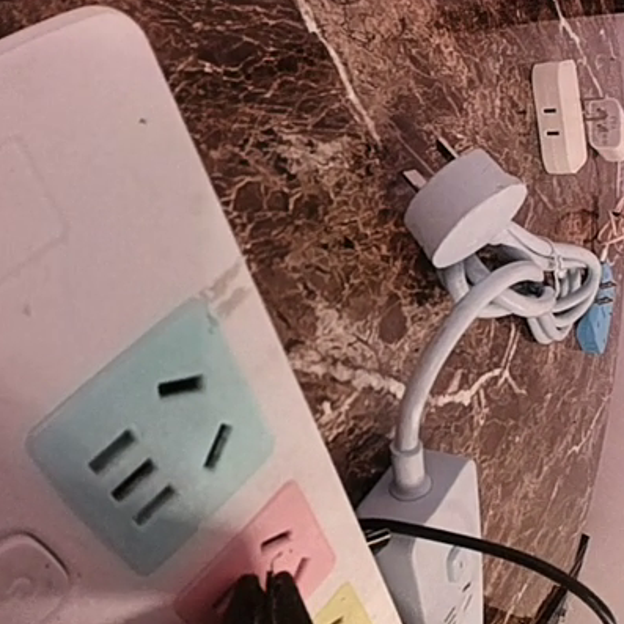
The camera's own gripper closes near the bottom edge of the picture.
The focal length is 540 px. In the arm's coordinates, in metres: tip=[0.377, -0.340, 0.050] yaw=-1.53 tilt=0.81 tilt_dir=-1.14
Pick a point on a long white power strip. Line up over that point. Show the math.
Long white power strip: at (41, 433)
Spot straight below the gripper: (251, 584)
Offset right in the picture: about -0.036 m
Offset up in the picture: about 0.043 m
Picture right, in the arm's axes = (cos(yaw), sin(yaw)) = (cos(-1.53), sin(-1.53)) = (0.041, -0.999)
Picture up, in the arm's axes = (-sin(yaw), cos(yaw)) = (0.999, 0.041)
Move = offset right * picture right + offset up * picture up = -0.036 * (0.041, -0.999) + 0.043 * (0.999, 0.041) = (0.041, 0.038) m
New position = tip + move = (0.377, -0.340) + (0.041, 0.038) = (0.418, -0.302) m
Length of the move = sqrt(0.041^2 + 0.038^2) = 0.056 m
Lined up to begin with (within 0.02 m)? 0.056 >= 0.02, so no
